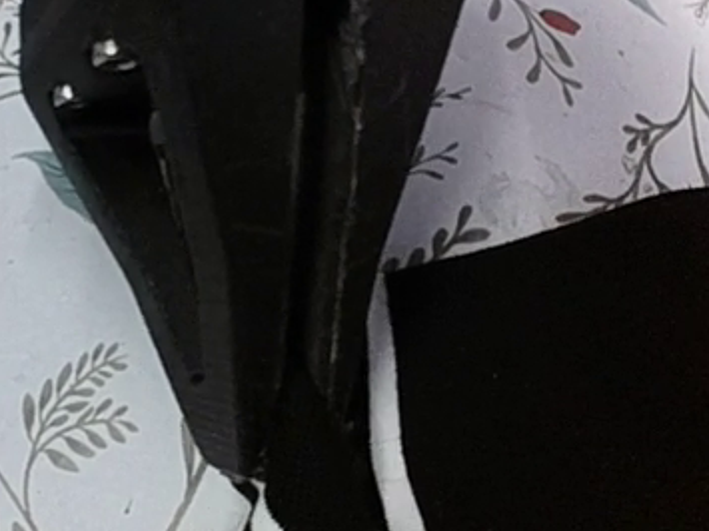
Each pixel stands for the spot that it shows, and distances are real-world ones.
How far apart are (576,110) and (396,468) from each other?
9.3cm

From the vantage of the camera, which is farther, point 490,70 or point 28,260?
point 490,70

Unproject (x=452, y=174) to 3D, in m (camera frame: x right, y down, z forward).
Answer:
(0.021, -0.019, 0.143)

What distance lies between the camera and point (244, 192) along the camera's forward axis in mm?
79

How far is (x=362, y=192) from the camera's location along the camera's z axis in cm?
9.1

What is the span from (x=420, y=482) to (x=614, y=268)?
0.057 meters

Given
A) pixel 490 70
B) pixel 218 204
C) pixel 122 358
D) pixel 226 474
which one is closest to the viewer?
pixel 218 204

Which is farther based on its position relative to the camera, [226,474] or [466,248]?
[466,248]

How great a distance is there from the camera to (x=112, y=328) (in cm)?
12.3

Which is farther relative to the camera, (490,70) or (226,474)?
(490,70)

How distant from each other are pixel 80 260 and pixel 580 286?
0.099m

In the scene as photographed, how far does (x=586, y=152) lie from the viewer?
148mm

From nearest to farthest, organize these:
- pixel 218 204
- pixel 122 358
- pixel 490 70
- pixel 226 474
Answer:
pixel 218 204 < pixel 226 474 < pixel 122 358 < pixel 490 70

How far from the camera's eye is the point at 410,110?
93mm

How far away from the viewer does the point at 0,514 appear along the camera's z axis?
0.345 feet

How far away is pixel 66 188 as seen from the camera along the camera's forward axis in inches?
5.31

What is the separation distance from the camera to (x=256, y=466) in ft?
0.313

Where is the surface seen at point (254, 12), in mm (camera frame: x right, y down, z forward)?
(-11, -28, 72)

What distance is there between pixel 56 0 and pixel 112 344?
0.210 feet

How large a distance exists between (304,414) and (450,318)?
0.129 ft

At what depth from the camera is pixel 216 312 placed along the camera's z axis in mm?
86

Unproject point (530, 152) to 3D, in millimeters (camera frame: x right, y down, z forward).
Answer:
(39, -25, 147)

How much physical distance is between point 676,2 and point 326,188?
0.146m
